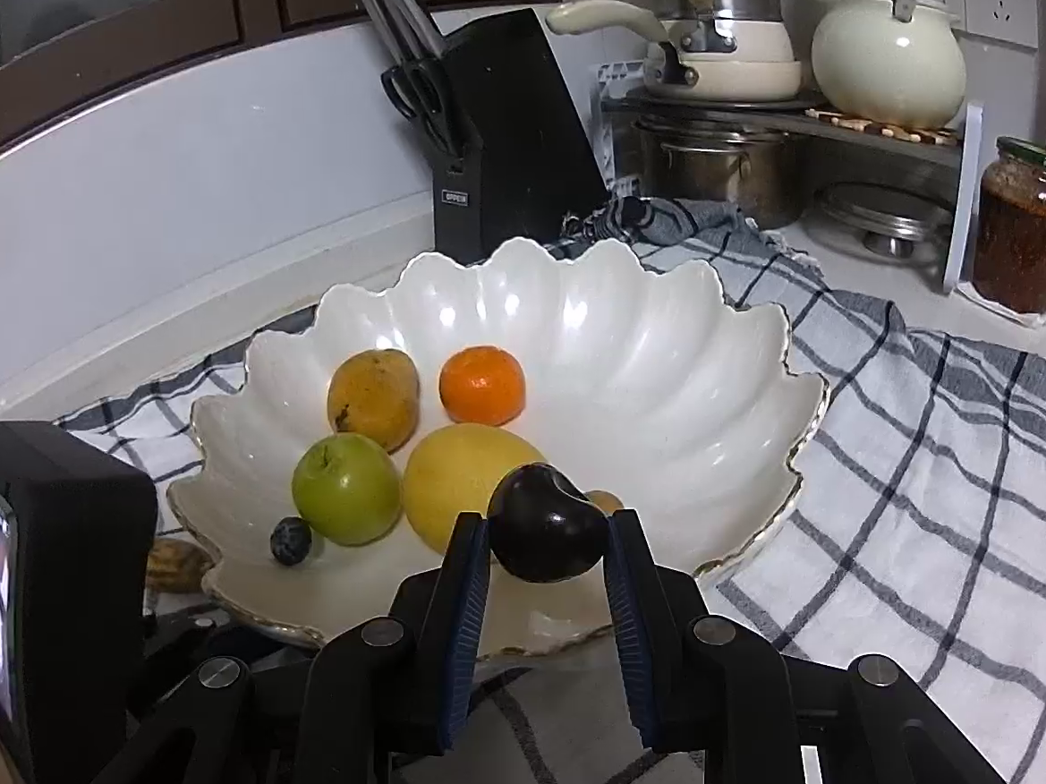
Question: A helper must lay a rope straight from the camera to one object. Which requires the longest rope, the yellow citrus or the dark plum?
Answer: the yellow citrus

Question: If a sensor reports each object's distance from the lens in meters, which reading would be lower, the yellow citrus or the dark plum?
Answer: the dark plum

